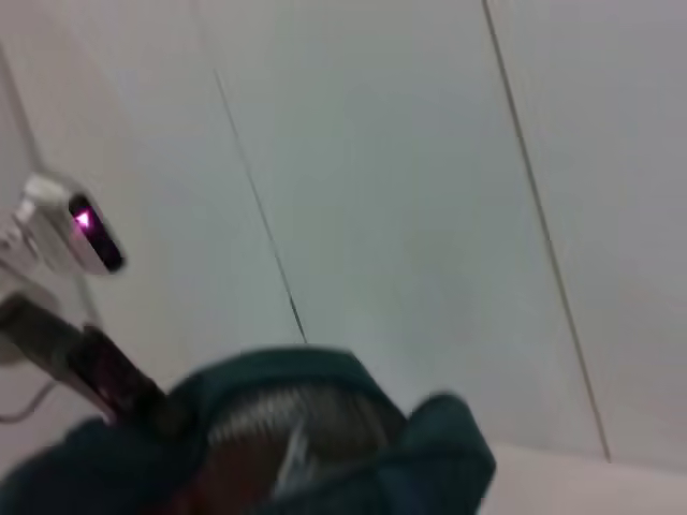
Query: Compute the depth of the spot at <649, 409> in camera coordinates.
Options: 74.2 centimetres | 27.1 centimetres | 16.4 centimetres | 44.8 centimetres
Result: 44.8 centimetres
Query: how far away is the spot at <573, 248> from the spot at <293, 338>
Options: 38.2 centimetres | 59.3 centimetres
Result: 38.2 centimetres
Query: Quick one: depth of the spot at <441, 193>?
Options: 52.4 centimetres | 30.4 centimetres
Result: 52.4 centimetres
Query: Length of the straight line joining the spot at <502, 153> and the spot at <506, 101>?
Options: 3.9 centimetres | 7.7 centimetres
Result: 3.9 centimetres
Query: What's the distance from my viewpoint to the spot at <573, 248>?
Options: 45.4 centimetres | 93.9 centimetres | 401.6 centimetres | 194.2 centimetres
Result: 45.4 centimetres
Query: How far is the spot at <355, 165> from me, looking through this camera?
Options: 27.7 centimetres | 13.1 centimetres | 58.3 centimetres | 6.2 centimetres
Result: 58.3 centimetres
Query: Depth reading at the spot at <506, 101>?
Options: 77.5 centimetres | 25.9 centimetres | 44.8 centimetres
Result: 44.8 centimetres
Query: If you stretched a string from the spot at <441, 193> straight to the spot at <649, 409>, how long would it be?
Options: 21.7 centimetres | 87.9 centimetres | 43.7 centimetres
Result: 21.7 centimetres
